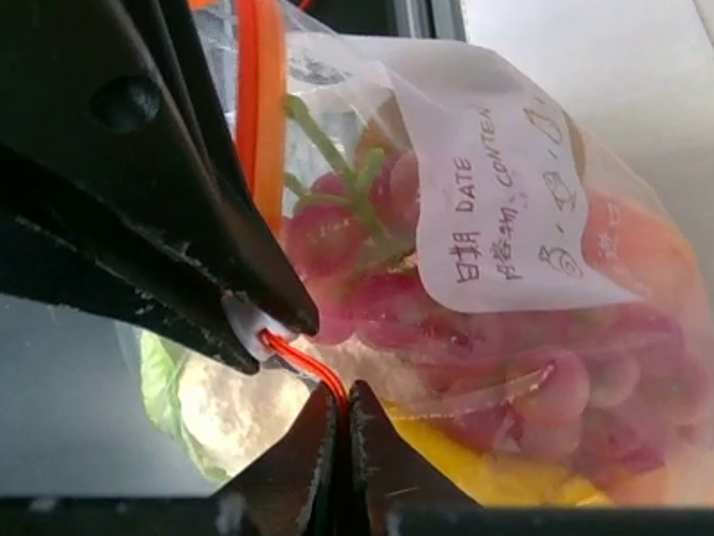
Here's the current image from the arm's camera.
Input: Which one is more in the foreground, the spot at pixel column 569, row 22 or the spot at pixel column 370, row 124?
Output: The spot at pixel column 370, row 124
Input: Depth reading at the spot at pixel column 124, row 371? (in mm)
Output: 470 mm
Input: Is the spot at pixel column 79, row 447 located more distant from the camera compared to the spot at pixel column 2, row 210?
Output: Yep
Input: More than 300 mm between the camera and the spot at pixel column 458, row 244?
Output: Nope
Input: Taking depth into account, what's the distance between the spot at pixel column 124, row 371 and the spot at pixel column 2, row 210? (in mm)
Output: 403 mm
